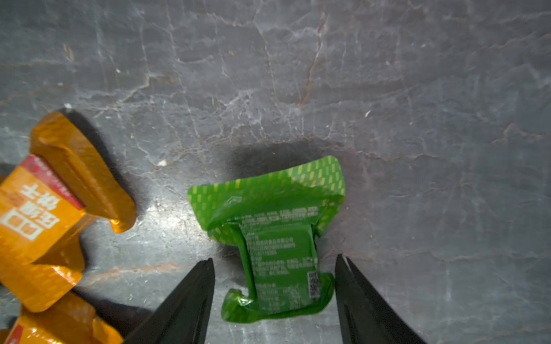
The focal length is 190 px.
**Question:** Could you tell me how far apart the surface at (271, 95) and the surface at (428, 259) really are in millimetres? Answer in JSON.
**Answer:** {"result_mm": 124}

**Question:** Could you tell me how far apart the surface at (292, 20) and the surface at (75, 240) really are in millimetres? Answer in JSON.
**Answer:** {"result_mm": 156}

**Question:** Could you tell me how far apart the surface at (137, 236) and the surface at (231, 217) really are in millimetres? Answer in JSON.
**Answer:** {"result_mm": 63}

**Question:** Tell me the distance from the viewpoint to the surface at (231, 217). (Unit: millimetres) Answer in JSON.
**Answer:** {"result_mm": 86}

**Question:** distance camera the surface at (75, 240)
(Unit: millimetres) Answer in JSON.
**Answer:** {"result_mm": 104}

